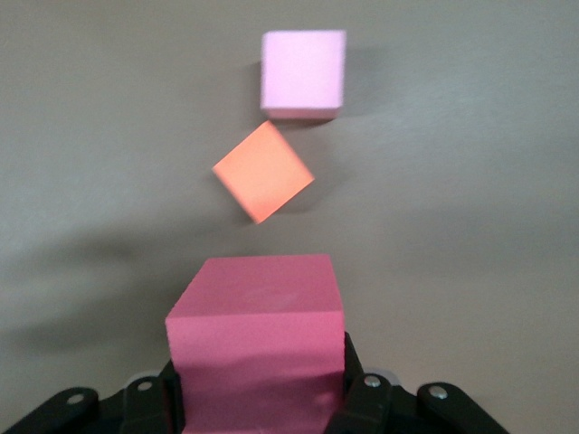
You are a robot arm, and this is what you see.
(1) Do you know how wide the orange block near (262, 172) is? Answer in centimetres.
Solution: 6.3 centimetres.
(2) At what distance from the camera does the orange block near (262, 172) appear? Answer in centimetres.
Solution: 28.8 centimetres.
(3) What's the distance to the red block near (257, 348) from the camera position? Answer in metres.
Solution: 0.114 metres.
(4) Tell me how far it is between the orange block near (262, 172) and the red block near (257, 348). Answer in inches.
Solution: 7.6 inches.
